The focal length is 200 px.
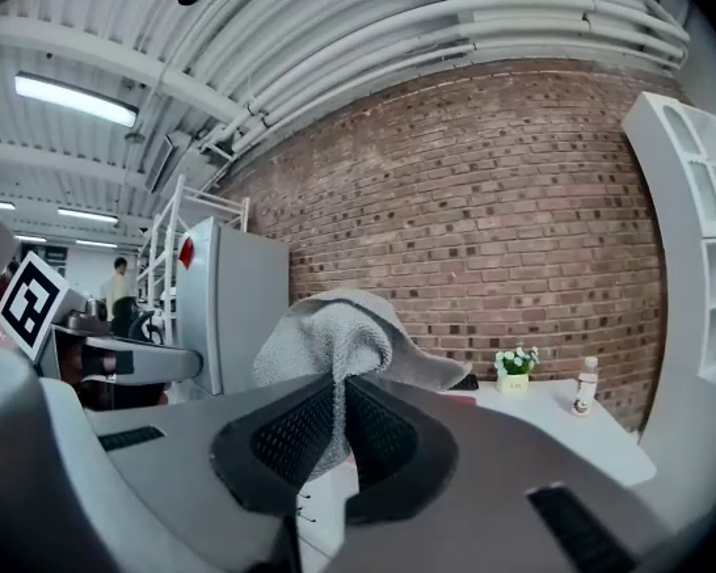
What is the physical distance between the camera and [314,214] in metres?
1.24

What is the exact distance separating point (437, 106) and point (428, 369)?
140.4cm

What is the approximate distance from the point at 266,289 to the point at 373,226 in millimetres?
700

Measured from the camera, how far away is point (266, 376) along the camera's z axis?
119 mm

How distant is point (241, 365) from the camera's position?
0.88 m

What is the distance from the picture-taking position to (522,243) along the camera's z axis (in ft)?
2.42

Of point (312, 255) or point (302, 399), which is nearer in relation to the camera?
point (302, 399)

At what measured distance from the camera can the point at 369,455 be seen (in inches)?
3.26

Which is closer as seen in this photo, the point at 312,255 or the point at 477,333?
the point at 477,333

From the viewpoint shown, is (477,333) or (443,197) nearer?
(477,333)

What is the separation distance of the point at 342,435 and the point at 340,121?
5.513 feet

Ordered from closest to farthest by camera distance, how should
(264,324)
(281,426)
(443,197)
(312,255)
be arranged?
(281,426)
(443,197)
(264,324)
(312,255)

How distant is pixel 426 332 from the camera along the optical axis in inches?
36.42

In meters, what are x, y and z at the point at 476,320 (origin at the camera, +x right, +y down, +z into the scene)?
(0.535, 0.158, 0.828)

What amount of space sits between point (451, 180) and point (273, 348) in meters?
1.08

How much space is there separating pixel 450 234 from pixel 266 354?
956 mm

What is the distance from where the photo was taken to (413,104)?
935 millimetres

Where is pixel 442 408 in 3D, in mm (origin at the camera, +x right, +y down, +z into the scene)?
(35, 50, 73)

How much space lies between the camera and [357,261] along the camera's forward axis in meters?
1.09

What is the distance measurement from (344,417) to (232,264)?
3.234 feet

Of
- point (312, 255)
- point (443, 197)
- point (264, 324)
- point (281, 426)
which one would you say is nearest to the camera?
point (281, 426)

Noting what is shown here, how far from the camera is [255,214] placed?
5.056 feet

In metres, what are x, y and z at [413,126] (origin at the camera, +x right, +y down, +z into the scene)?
(0.345, -0.930, 0.942)
